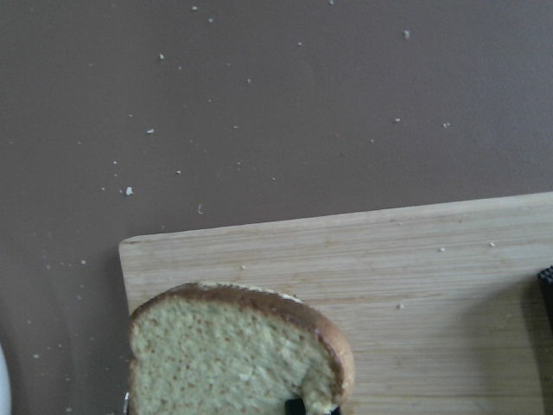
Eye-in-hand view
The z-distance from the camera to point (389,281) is 18.5 cm.
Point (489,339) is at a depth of 17.8 cm.
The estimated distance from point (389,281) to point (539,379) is 7.7 cm.
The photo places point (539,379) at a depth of 17.5 cm.
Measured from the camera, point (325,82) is 20.3 cm away.
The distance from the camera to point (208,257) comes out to 20.5 cm.
